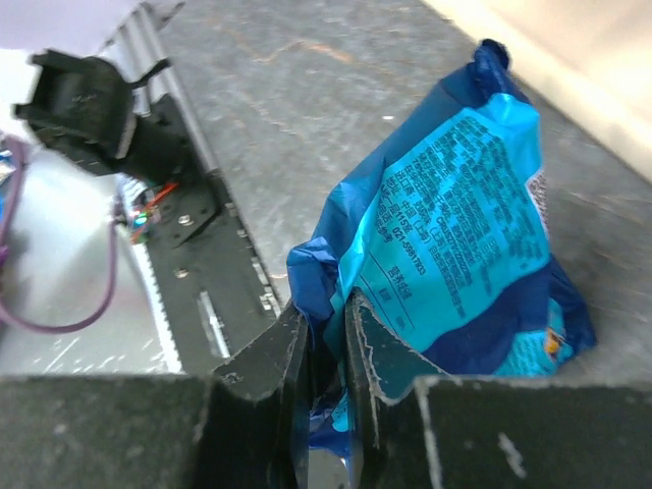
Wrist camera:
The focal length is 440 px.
Now determine: the point at (233,282) or the point at (484,284), which is farther from the camera?
Answer:
the point at (233,282)
Checking: how far is the point at (332,89) from my camera right now?
Answer:
40.2 centimetres
Can you tell me whether the point at (68,316) or the point at (204,321) is closer to the camera?
Answer:
the point at (204,321)
